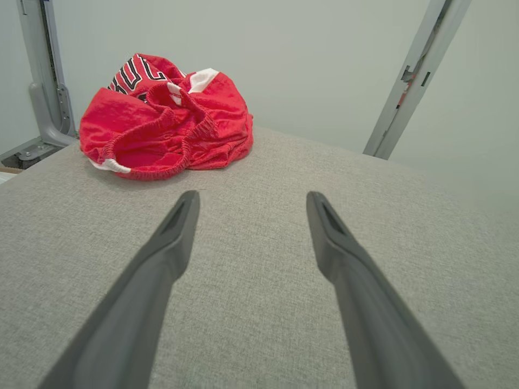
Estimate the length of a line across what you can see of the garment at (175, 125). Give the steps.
Physical size ≈ 20.4 cm
Endpoints: (89, 105), (253, 143)
Apparent size = √((253 - 89)² + (143 - 105)²) = 168 px
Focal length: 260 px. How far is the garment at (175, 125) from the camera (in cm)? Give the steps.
Distance = focal length · physical size / apparent size = 260 · 20.4 / 168 = 31.6 cm
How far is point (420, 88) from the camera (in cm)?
65.2
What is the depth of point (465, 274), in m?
0.253
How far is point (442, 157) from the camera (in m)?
0.723
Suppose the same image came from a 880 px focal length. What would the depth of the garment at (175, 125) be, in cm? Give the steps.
Distance = focal length · physical size / apparent size = 880 · 20.4 / 168 = 106.9 cm
